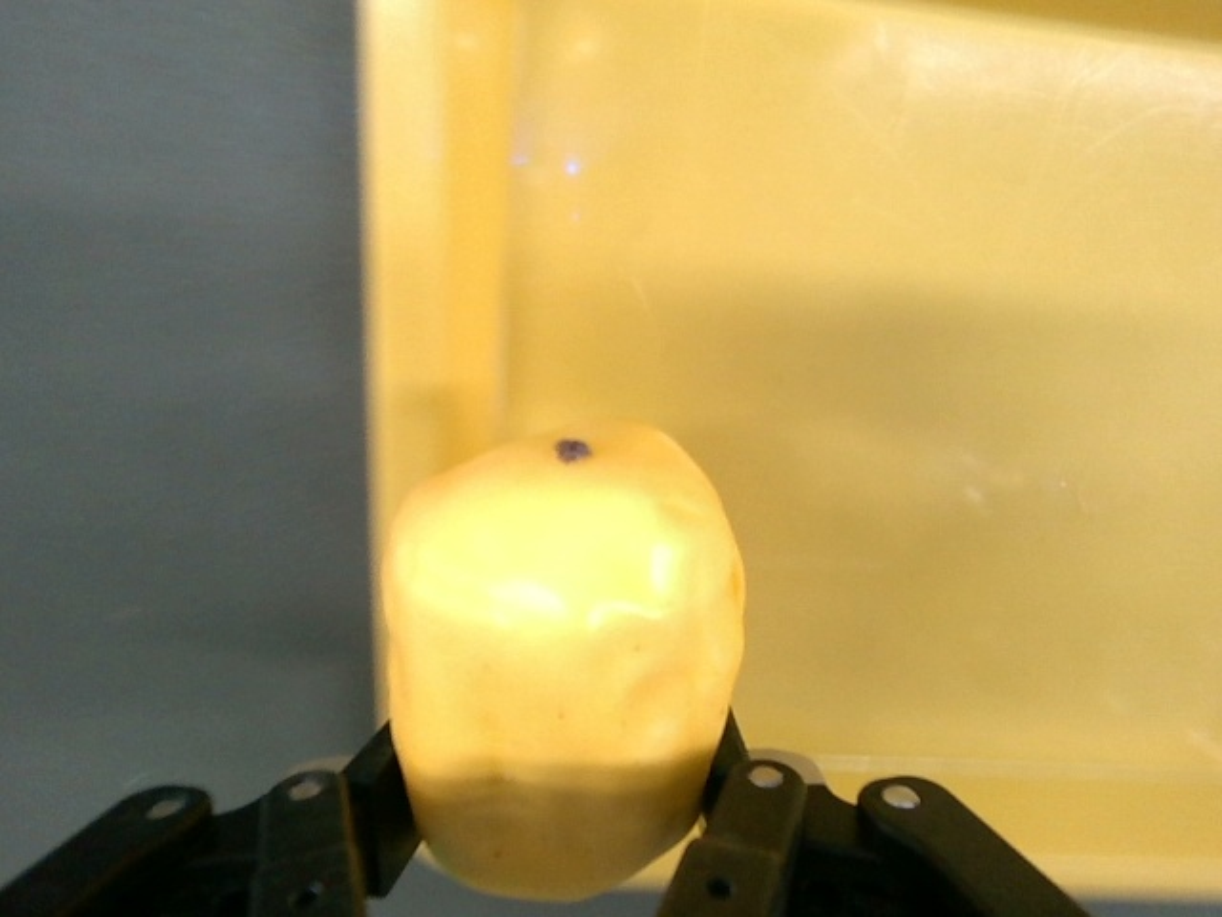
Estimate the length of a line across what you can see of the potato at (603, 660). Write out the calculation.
Real size ≈ 5.5 cm
Edge pixels: (387, 671), (742, 653)
Size in the image = sqrt((742 - 387)^2 + (671 - 653)^2) = 355 px
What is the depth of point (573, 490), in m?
0.106
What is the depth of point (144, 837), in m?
0.101
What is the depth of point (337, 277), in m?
0.173
